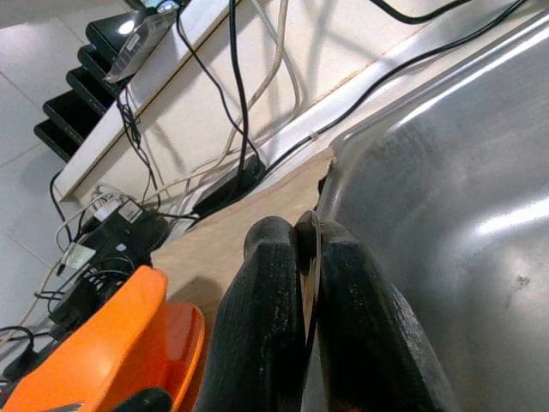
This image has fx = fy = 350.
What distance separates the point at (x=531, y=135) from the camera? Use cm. ~32.7 cm
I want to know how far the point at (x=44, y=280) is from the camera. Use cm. ~68.1 cm
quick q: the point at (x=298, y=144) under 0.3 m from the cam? no
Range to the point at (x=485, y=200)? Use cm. ~37.0 cm
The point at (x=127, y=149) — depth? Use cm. ~65.2 cm
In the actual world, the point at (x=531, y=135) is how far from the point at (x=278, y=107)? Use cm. ~31.1 cm
